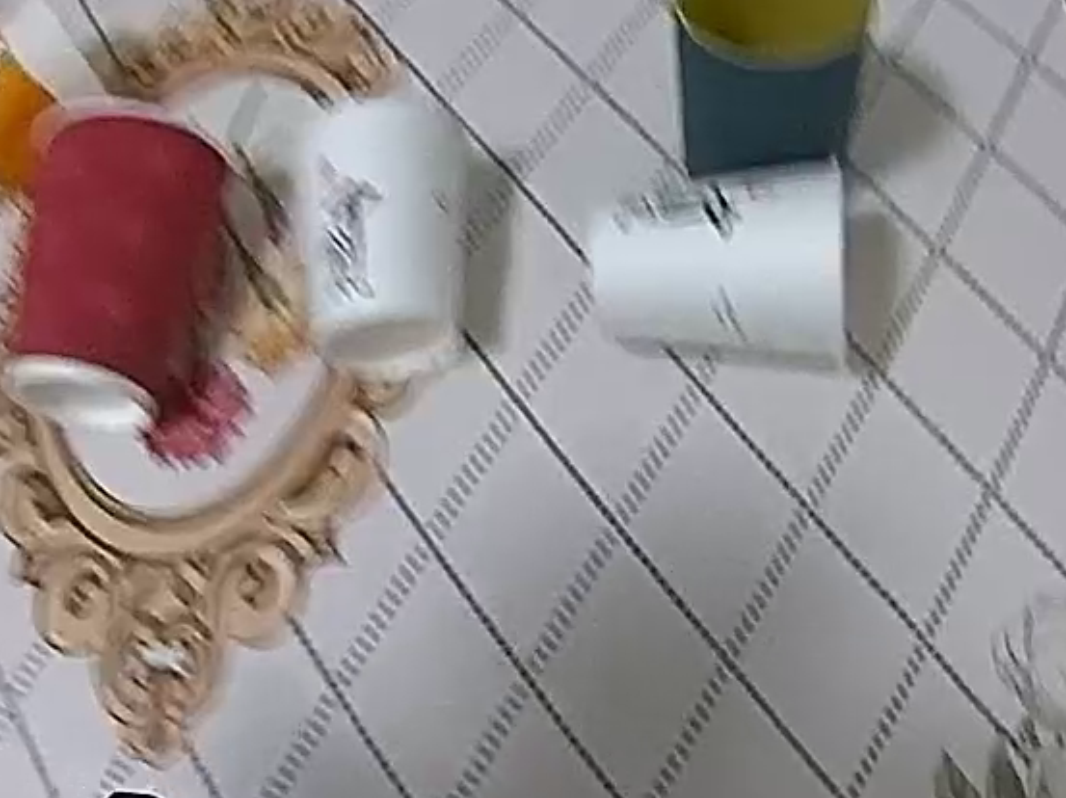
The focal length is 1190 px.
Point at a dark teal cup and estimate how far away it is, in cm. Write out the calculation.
Position in the image: (772, 20)
Endpoints: (678, 60), (865, 46)
Span in the image = √((865 − 678)² + (60 − 46)²) = 188 px
True span ≈ 6.6 cm
Distance from the camera = focal length × true span / span in the image = 1190 × 6.6 / 188 = 41.8 cm
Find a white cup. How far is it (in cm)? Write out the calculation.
Position in the image: (696, 263)
Endpoints: (590, 270), (843, 265)
Span in the image = √((843 − 590)² + (270 − 265)²) = 253 px
True span ≈ 9.1 cm
Distance from the camera = focal length × true span / span in the image = 1190 × 9.1 / 253 = 42.8 cm
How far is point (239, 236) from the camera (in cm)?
49.5
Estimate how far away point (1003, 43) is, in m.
0.539
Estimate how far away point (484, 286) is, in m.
0.481
